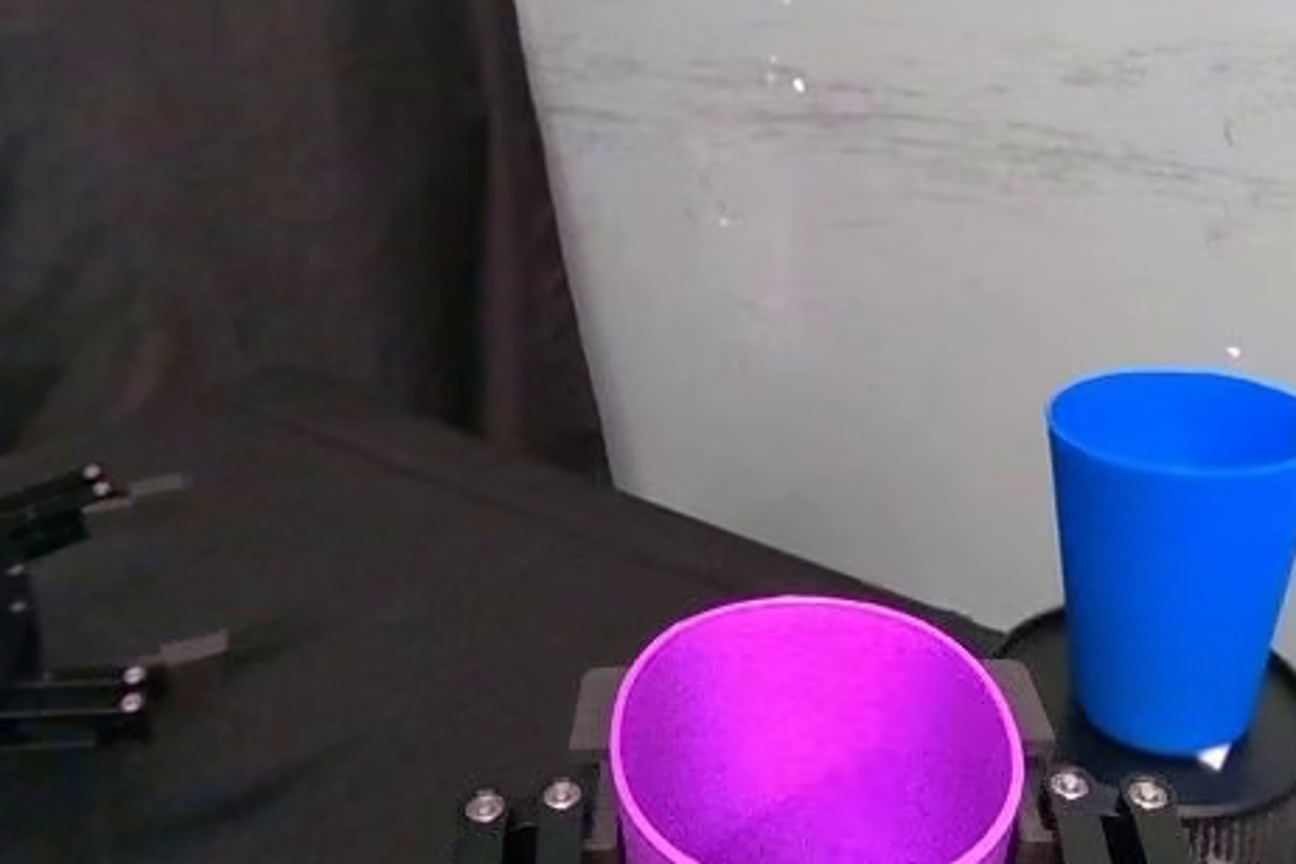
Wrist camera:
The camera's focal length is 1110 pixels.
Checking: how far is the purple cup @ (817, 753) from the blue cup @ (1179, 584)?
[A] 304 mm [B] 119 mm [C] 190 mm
[B] 119 mm
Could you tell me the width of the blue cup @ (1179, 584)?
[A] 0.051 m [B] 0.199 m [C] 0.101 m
[A] 0.051 m
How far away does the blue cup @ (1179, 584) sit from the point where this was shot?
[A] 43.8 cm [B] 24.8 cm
[B] 24.8 cm
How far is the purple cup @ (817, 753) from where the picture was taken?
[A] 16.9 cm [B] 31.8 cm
[A] 16.9 cm
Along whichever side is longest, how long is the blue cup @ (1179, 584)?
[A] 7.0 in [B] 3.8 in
[B] 3.8 in
